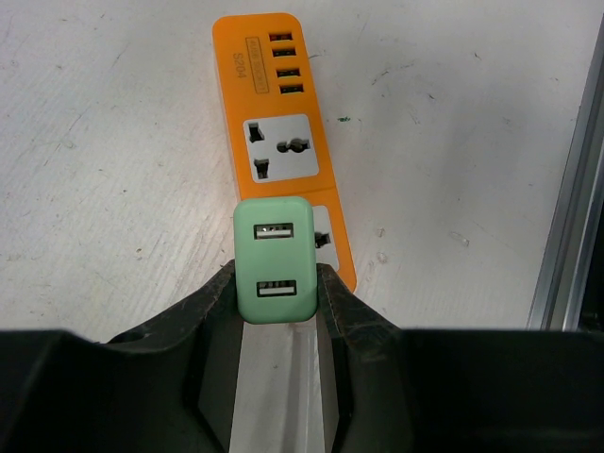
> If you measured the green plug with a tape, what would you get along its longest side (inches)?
About 1.5 inches.
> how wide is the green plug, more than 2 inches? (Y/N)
N.
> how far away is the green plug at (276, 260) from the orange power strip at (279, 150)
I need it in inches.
About 3.6 inches.
